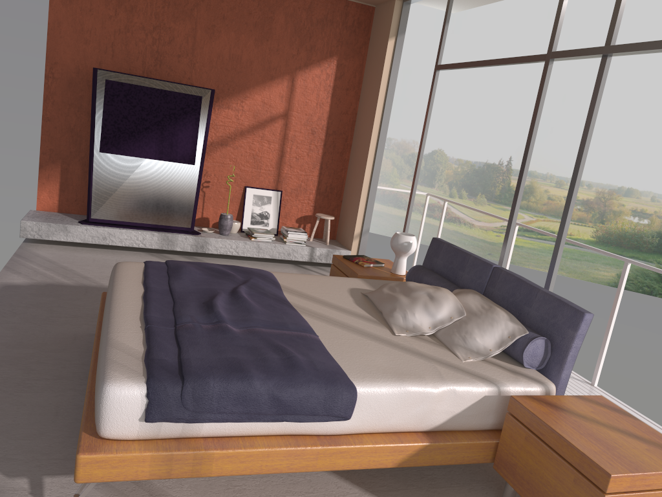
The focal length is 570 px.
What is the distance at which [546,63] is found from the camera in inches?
160

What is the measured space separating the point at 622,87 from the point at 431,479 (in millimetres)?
21329

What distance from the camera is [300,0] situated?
6.57 m

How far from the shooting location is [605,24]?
20.4 meters

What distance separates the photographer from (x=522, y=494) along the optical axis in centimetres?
258

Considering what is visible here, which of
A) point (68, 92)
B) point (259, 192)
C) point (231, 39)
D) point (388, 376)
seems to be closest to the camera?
point (388, 376)

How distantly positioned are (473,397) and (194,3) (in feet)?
17.4

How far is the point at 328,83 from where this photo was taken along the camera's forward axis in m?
6.90

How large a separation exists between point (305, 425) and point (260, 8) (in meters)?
5.29

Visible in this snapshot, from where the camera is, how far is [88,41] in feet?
19.7

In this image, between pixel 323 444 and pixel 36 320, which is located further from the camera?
pixel 36 320

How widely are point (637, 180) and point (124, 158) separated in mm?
19877

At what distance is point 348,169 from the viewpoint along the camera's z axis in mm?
7210

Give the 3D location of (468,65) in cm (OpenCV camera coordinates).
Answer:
(122, -162, 508)

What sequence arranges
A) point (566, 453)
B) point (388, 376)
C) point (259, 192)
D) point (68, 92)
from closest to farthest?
point (566, 453) < point (388, 376) < point (68, 92) < point (259, 192)

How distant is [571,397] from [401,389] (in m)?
0.89

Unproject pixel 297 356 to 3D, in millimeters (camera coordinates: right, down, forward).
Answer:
(-155, 495, 2621)

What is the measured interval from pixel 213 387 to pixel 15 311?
257 cm

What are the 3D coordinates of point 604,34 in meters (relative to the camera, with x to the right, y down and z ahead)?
(9.75, -7.63, 20.47)

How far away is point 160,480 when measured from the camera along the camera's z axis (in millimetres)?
2570

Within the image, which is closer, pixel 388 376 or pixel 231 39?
pixel 388 376

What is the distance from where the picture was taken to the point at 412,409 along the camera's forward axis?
8.77 ft

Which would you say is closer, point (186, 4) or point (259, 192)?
point (186, 4)
